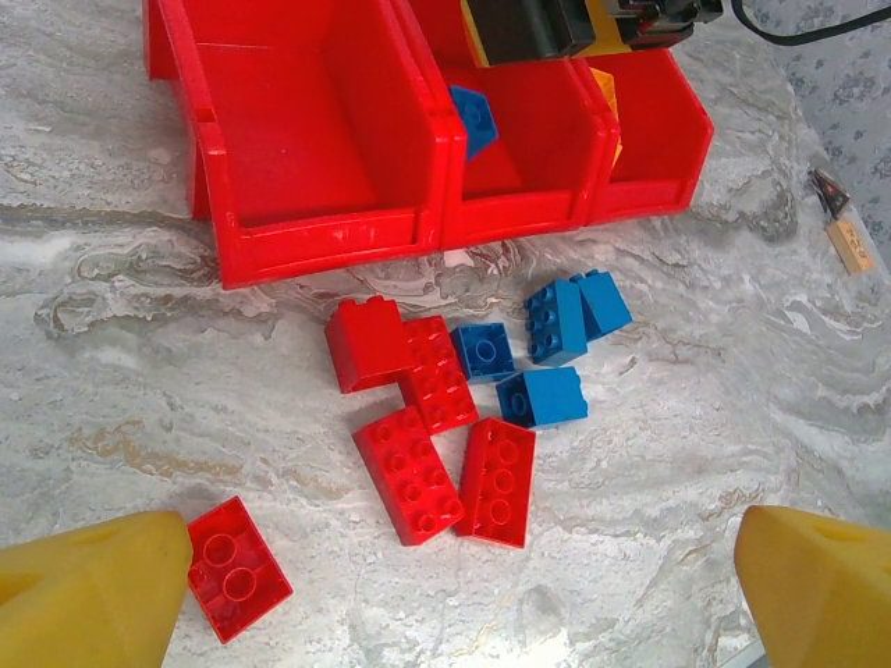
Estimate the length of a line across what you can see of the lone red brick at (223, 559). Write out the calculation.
Real size ≈ 4.8 cm
Opposite edges: (199, 518), (258, 619)
Size in the image = √((258 - 199)² + (619 - 518)²) = 117 px
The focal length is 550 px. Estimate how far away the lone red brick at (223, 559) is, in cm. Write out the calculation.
Distance = focal length × real size / size in the image = 550 × 4.8 / 117 = 22.6 cm
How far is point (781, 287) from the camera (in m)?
0.520
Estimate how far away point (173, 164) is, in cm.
29.4
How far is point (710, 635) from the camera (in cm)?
34.3
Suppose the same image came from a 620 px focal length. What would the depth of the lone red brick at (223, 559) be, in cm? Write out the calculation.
Distance = focal length × real size / size in the image = 620 × 4.8 / 117 = 25.4 cm
